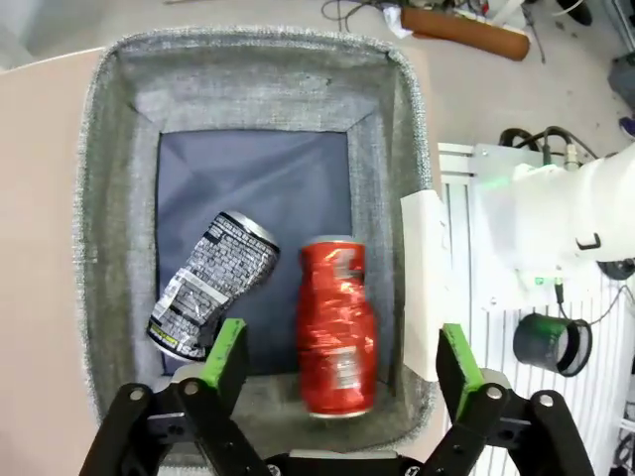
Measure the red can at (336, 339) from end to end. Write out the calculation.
Real size ≈ 12.6 cm
Edge pixels: (331, 236), (340, 416)
Size in pixels = sqrt((340 - 331)^2 + (416 - 236)^2) = 180 px
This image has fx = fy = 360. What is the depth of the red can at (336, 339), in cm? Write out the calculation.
Distance from the camera = focal length * real size / size in pixels = 360 * 12.6 / 180 = 25.2 cm
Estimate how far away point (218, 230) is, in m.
0.252
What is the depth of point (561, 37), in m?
1.445
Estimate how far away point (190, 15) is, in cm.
118.4
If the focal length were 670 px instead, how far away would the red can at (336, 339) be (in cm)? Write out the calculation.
Distance from the camera = focal length * real size / size in pixels = 670 * 12.6 / 180 = 46.9 cm
